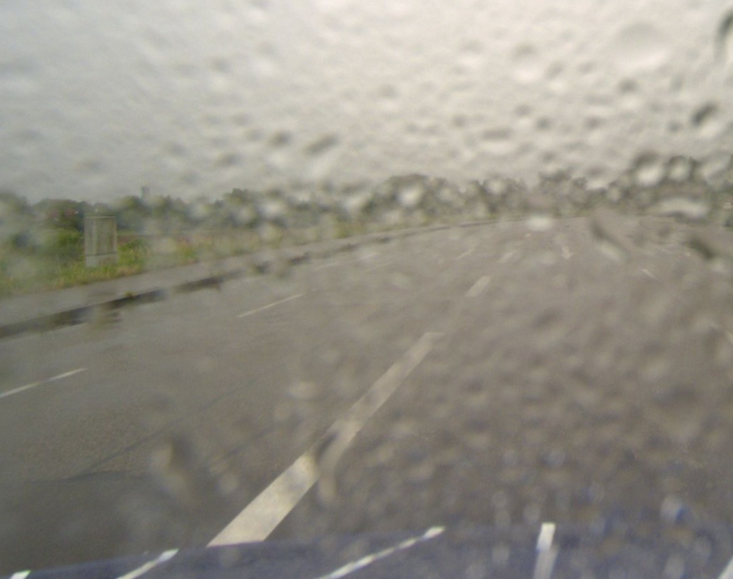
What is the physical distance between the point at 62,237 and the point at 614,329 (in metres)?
62.3

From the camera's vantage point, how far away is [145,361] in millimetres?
8773

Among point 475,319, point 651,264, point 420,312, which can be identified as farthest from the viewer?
point 651,264

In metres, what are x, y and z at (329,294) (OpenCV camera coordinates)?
(-0.55, 0.07, 13.30)

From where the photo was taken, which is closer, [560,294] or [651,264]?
[560,294]

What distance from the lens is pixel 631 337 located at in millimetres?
7361

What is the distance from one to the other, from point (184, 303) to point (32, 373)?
5.43 metres

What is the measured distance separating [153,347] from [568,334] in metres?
5.53

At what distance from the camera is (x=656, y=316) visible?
8474 mm

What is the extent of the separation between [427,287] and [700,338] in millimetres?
6831

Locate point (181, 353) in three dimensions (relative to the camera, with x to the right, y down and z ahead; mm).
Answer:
(-2109, 732, 9070)

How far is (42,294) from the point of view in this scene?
49.3ft

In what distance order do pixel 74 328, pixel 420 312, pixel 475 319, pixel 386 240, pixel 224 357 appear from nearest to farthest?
pixel 224 357 → pixel 475 319 → pixel 420 312 → pixel 74 328 → pixel 386 240

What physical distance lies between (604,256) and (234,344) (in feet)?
38.2

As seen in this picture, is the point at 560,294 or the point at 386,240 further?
the point at 386,240

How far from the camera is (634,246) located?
20.2 meters

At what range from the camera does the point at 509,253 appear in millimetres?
20037

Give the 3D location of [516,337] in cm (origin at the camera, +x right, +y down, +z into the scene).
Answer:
(188, 61, 775)

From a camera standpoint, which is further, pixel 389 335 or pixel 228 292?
pixel 228 292

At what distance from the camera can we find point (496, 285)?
1266 cm

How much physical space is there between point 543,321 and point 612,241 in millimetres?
16038

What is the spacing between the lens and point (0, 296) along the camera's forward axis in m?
14.5

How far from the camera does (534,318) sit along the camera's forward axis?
8987mm
